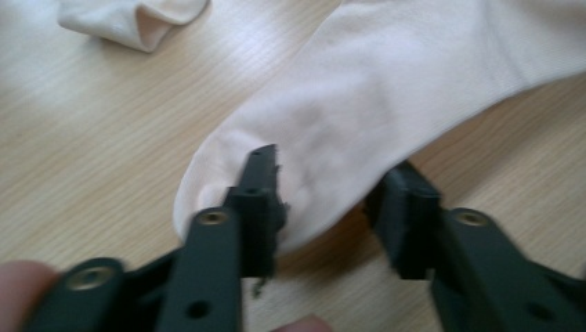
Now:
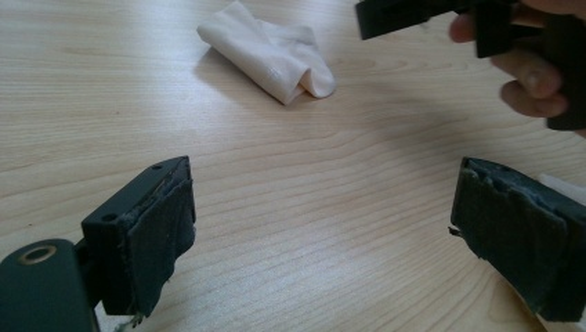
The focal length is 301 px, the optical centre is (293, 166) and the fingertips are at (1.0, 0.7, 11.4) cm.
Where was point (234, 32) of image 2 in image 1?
[82, 9]
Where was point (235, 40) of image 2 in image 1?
[83, 16]
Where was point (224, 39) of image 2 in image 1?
[75, 21]
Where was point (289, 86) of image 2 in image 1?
[133, 34]
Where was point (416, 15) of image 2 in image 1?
out of view
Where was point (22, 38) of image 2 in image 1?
out of view
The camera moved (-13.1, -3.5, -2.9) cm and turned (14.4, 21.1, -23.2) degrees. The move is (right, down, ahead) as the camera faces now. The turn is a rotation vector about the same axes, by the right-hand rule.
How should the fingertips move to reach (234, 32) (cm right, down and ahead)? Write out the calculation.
Match in image 1: (82, 9)
Lens distortion: small
Without the rotation = (82, 9) rotated by (-14.4, -21.1, 23.2) degrees = (5, -44)
Disparity in x = 5 - 234 = -229 px
Pixels from centre = 5 - 293 = -288 px
Depth = (focal length * move right - pixels from centre * move ahead) / disparity = (301 * (-13.1) - (-288) * (-2.9)) / (-229) = (-3943.1 - 835.2) / (-229) = -4778.3 / (-229) = 20.9 cm
Right of the camera = (x - centre x) * depth / focal length = (234 - 293) * 20.9 / 301 = -4.1 cm
Down from the camera = (y - centre y) * depth / focal length = (32 - 166) * 20.9 / 301 = -9.3 cm
From the fingertips = (right, down, depth) - fingertips = (-4.1, -9.3, 20.9) - (1.0, 0.7, 11.4) = (-5.1, -10.0, 9.5) cm
Between the fingers? no
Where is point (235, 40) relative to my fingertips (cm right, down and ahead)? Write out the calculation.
Match in image 1: (83, 16)
Lens distortion: small
Without the rotation = (83, 16) rotated by (-14.4, -21.1, 23.2) degrees = (1, -38)
Disparity in x = 1 - 235 = -234 px
Pixels from centre = 1 - 293 = -292 px
Depth = (focal length * move right - pixels from centre * move ahead) / disparity = (301 * (-13.1) - (-292) * (-2.9)) / (-234) = (-3943.1 - 846.8) / (-234) = -4789.9 / (-234) = 20.5 cm
Right of the camera = (x - centre x) * depth / focal length = (235 - 293) * 20.5 / 301 = -4.0 cm
Down from the camera = (y - centre y) * depth / focal length = (40 - 166) * 20.5 / 301 = -8.6 cm
From the fingertips = (right, down, depth) - fingertips = (-4.0, -8.6, 20.5) - (1.0, 0.7, 11.4) = (-5.0, -9.3, 9.1) cm
Between the fingers? no
